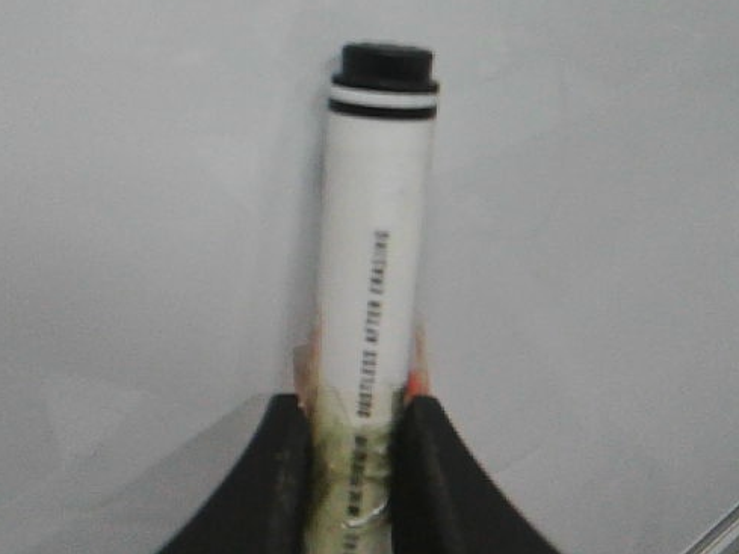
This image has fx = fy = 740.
Which of pixel (310, 394) and pixel (541, 360) is at the greater distance from the camera?
Answer: pixel (541, 360)
Tell me the distance from the viewpoint to the white marker located at (371, 251). Give it in centimeters. A rough figure will do. Digits only.
Answer: 10
depth of pixel (88, 387)
Give it in centimeters. A rough figure will do. Digits only.
Answer: 11
Say the depth of pixel (170, 192). Give it in centimeters. A rough figure will do. Digits only.
Answer: 10
Checking: how far is pixel (407, 277) from my camera right now? Give it in centimeters. A rough figure will do. Digits only.
Answer: 11
20 cm: is pixel (286, 450) farther than that from the camera?
Answer: no
please estimate depth for pixel (83, 367)
Give it in centimeters. A rough figure will do. Digits only.
Answer: 11
